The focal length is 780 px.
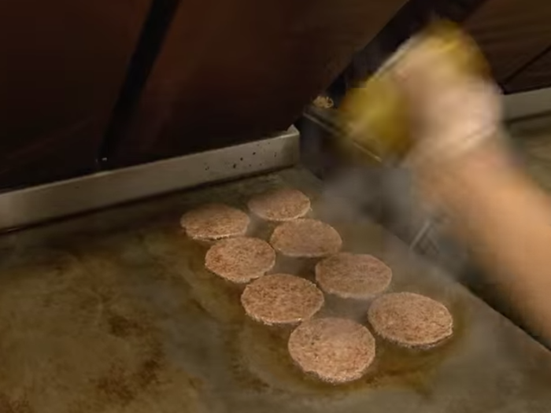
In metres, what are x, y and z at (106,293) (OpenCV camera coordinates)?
(-0.31, 0.16, 1.42)

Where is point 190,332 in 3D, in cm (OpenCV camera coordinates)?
(-14, 22, 133)

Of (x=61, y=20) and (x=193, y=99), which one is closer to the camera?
(x=61, y=20)

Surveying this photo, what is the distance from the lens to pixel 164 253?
1549 millimetres

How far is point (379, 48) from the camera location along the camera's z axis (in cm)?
191

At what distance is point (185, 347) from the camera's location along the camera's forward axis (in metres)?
1.29

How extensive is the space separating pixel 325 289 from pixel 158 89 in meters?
0.49

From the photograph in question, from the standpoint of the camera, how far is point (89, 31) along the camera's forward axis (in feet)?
3.92

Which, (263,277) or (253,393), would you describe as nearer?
(253,393)

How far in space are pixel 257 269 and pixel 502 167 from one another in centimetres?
54

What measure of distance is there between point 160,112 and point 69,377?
584mm

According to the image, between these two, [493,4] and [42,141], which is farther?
[493,4]

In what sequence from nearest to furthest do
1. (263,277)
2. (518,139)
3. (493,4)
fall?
(263,277), (493,4), (518,139)

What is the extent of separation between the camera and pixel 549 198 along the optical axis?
70.5 inches

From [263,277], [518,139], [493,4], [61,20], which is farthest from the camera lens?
[518,139]

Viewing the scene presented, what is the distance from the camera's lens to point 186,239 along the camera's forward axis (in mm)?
1603

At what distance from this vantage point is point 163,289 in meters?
1.44

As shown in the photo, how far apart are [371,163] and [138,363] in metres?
0.84

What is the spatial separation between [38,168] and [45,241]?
15 centimetres

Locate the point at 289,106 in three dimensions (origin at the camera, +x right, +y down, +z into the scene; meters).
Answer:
(0.03, -0.23, 1.80)

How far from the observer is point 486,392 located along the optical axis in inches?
48.0

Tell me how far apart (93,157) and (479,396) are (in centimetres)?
91

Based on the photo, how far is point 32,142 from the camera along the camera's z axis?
58.4 inches
